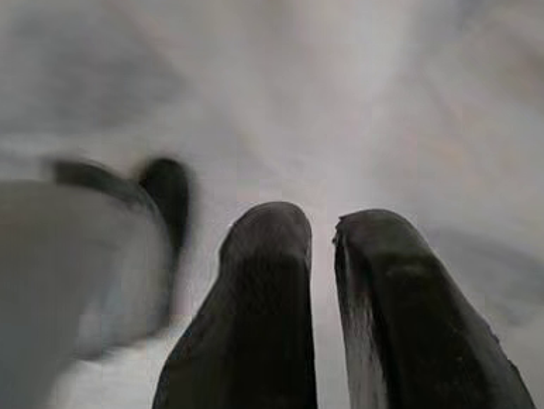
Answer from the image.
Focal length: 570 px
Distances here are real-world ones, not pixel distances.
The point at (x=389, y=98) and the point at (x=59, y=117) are 347 mm apart.
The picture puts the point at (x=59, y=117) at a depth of 583 mm.
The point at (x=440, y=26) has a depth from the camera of 600 mm.
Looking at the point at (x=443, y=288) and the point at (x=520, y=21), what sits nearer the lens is the point at (x=443, y=288).
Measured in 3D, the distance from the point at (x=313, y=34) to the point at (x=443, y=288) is 553 mm.
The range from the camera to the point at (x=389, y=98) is 607 mm.
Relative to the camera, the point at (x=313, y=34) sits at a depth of 590 mm.
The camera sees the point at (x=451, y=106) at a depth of 616 mm.
